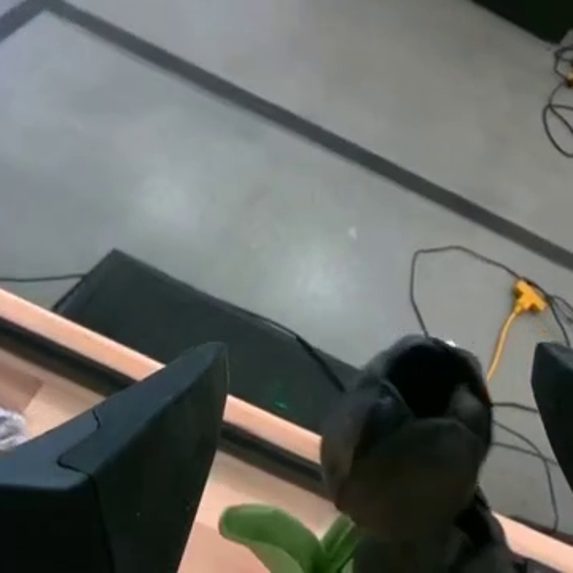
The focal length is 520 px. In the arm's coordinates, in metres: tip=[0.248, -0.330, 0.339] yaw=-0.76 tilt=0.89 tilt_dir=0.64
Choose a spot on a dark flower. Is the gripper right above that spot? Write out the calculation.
Dark flower: at (411, 427)
Where the gripper would land: (394, 370)
Offset right in the picture ≈ -0.002 m
Offset up in the picture ≈ -0.016 m
Picture right, in the arm's axes = (cos(yaw), sin(yaw)) = (cos(-0.76), sin(-0.76)) = (0.725, -0.689)
Picture up, in the arm's axes = (-sin(yaw), cos(yaw)) = (0.689, 0.725)
Move = offset right · picture right + offset up · picture up = -0.002 · (0.725, -0.689) + (-0.016) · (0.689, 0.725) = (-0.012, -0.010) m
Target = tip + move = (0.248, -0.330) + (-0.012, -0.010) = (0.236, -0.340) m
Distance to move = √((-0.012)² + (-0.010)²) = 0.016 m
Lined up (within 0.02 m)? 0.016 < 0.02, so yes
